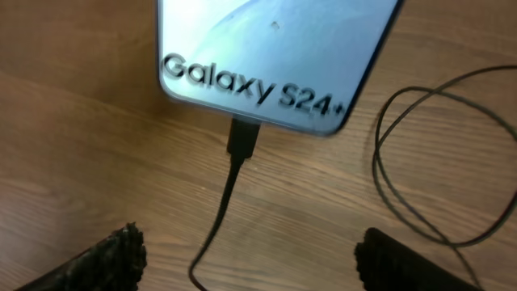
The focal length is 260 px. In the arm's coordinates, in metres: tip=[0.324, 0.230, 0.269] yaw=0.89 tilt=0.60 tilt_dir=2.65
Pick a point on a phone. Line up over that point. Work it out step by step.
Phone: at (266, 60)
Where the gripper would land: (282, 201)
Error right in the picture: about 0.006 m, after correcting for the viewing angle (in raw pixels, the point is left of the landing spot)
Error up in the picture: about 0.060 m
Picture right, in the arm's axes = (cos(yaw), sin(yaw)) = (cos(0.89), sin(0.89)) = (0.629, 0.777)
Picture up, in the arm's axes = (-sin(yaw), cos(yaw)) = (-0.777, 0.629)
Move = error right * picture right + error up * picture up = 0.006 * (0.629, 0.777) + 0.060 * (-0.777, 0.629) = (-0.043, 0.042) m
New position = tip + move = (0.324, 0.230) + (-0.043, 0.042) = (0.281, 0.272) m
Length of the move = sqrt((-0.043)^2 + 0.042^2) = 0.060 m
Lined up to begin with (within 0.02 m)? 0.060 >= 0.02, so no
